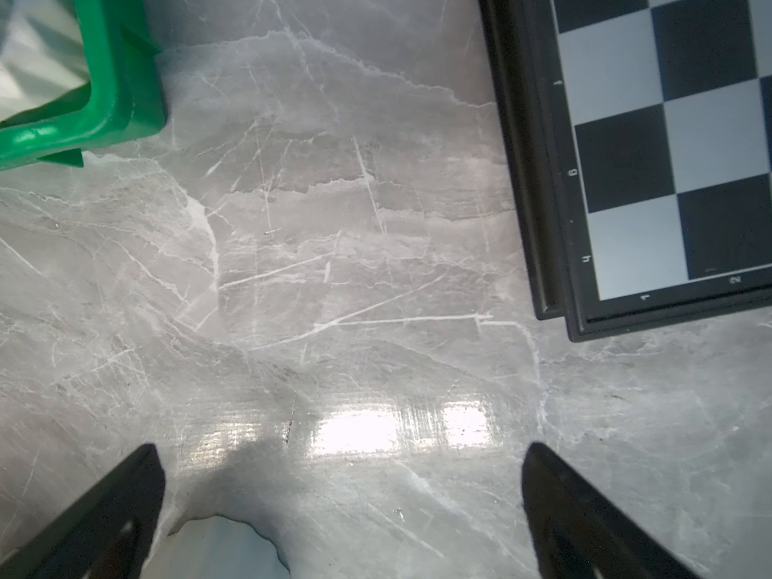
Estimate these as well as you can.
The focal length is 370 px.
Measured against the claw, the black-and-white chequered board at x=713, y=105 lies right.
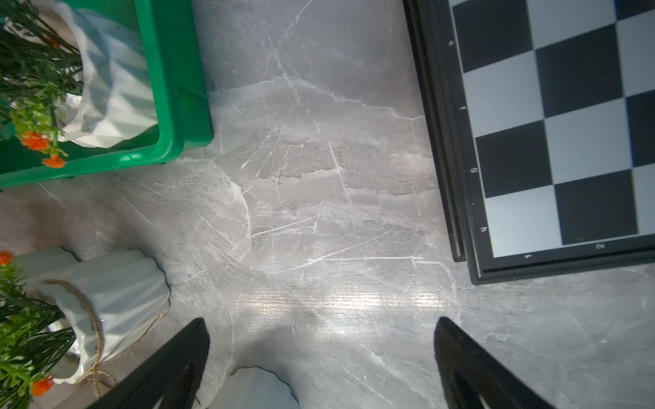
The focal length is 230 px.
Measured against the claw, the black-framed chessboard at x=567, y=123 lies right.
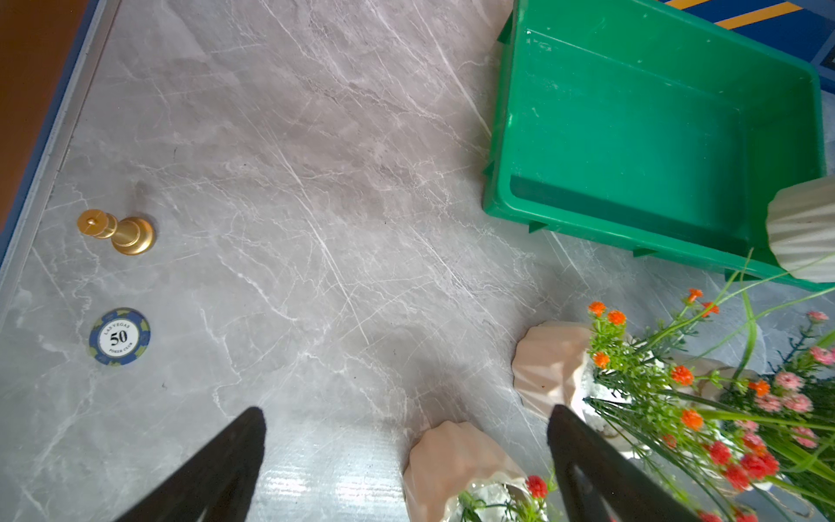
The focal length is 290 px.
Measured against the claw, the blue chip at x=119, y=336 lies left.
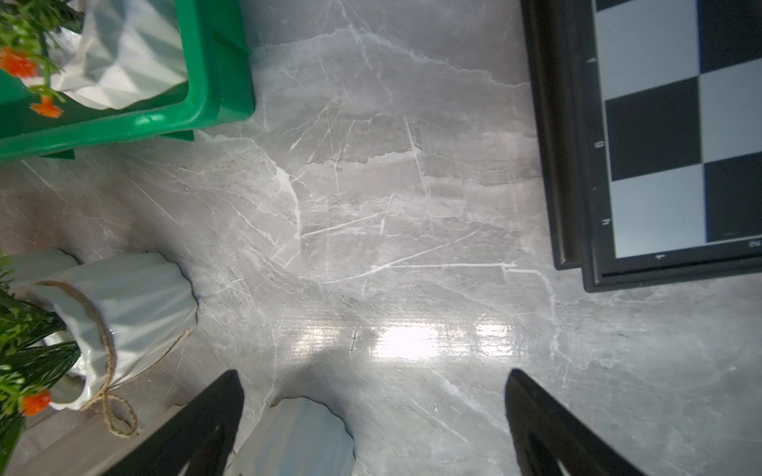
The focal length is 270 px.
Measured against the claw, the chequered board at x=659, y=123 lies right.
